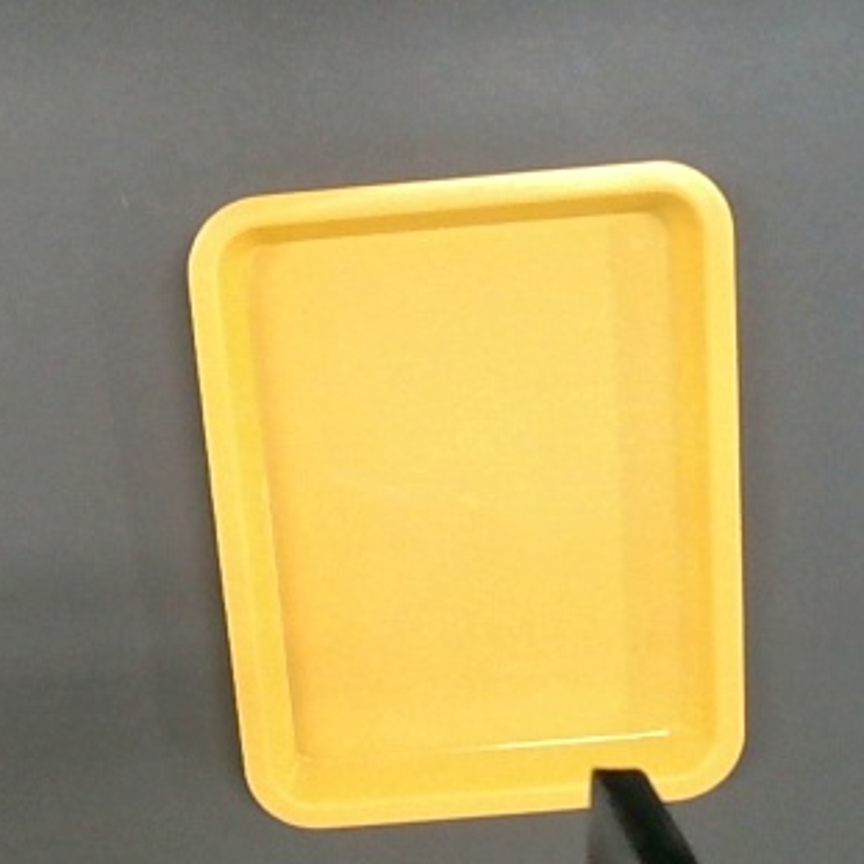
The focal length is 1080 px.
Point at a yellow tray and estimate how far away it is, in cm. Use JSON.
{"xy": [468, 381], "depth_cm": 56.0}
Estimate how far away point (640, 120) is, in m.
0.537
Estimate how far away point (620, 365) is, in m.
0.557
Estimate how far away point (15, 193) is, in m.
0.552
